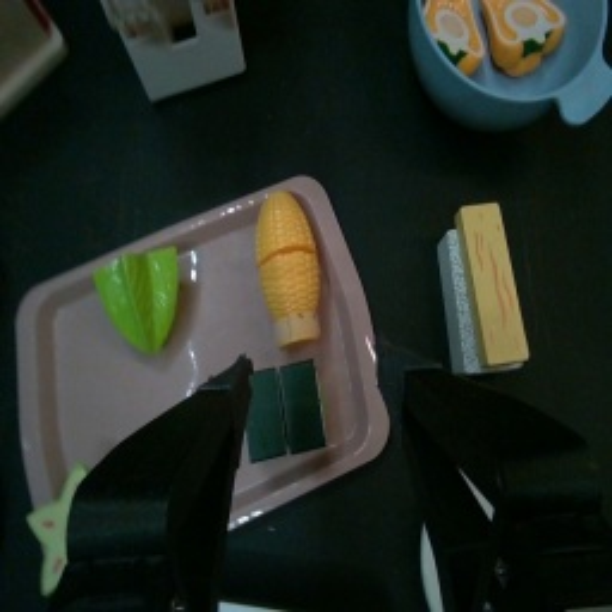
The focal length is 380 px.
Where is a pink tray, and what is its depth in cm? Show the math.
Pixel: (84, 390)
Edge pixels: (22, 448), (366, 311)
Apparent size = √((366 - 22)² + (448 - 311)²) = 370 px
True size ≈ 22.8 cm
Distance from the camera = focal length × true size / apparent size = 380 × 22.8 / 370 = 23.4 cm
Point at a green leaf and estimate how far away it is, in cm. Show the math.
Pixel: (130, 280)
Edge pixels: (106, 309), (174, 297)
Apparent size = √((174 - 106)² + (309 - 297)²) = 69 px
True size ≈ 4.1 cm
Distance from the camera = focal length × true size / apparent size = 380 × 4.1 / 69 = 22.6 cm
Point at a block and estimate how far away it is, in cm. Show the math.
Pixel: (498, 319)
Edge pixels: (470, 288), (512, 280)
Apparent size = √((512 - 470)² + (288 - 280)²) = 43 px
True size ≈ 2.8 cm
Distance from the camera = focal length × true size / apparent size = 380 × 2.8 / 43 = 24.7 cm
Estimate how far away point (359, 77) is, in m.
0.298
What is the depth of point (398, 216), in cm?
27.5
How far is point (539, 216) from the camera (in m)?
0.276
